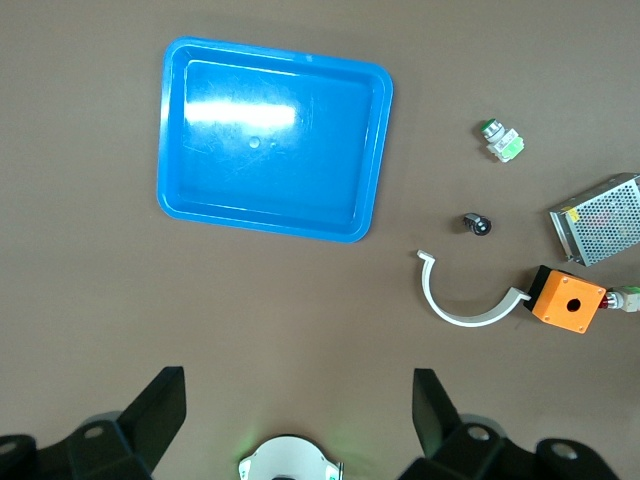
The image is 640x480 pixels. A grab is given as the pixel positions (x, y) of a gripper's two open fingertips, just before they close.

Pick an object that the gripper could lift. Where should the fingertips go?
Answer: [[481, 153], [511, 125]]

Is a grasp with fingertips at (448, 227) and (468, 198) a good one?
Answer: No

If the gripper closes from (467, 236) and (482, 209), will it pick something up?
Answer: Yes

